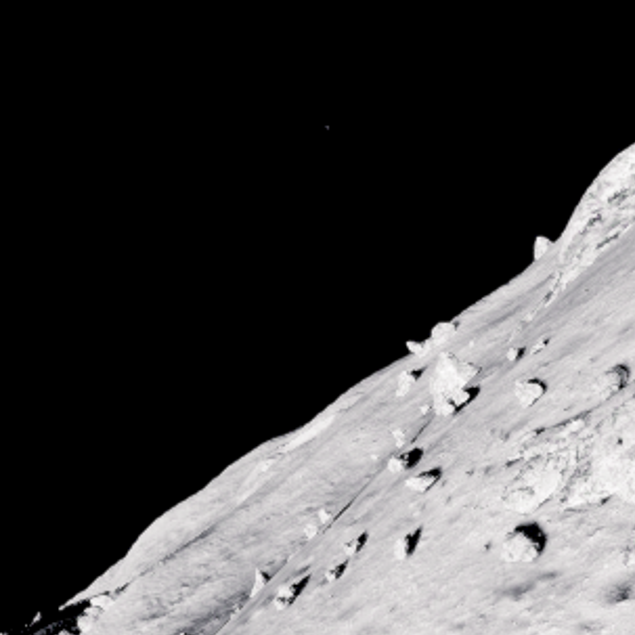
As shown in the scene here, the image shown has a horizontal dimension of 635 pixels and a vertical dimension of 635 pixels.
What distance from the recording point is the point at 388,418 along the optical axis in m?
77.7

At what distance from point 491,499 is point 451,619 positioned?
2324 millimetres

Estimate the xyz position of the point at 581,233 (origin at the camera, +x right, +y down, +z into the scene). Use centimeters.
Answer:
(817, -236, 2131)

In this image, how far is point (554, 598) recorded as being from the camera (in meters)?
6.54

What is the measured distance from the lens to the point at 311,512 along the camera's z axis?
64.6 meters

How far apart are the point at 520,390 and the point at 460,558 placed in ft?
12.1

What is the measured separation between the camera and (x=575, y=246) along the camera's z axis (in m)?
21.2

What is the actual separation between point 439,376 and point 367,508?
62.8 ft

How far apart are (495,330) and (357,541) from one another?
224 ft

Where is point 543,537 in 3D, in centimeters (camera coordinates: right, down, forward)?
(273, 268, 765)

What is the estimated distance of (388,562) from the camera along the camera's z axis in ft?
34.4

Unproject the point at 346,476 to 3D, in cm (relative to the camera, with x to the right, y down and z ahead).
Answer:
(310, 1701, 6797)

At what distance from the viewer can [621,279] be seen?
13.2m

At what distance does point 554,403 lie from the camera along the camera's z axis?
10.7 meters

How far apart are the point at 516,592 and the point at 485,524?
6.32 ft

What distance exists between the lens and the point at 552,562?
23.3ft

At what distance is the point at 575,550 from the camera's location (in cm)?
698

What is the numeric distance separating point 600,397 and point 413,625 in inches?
169
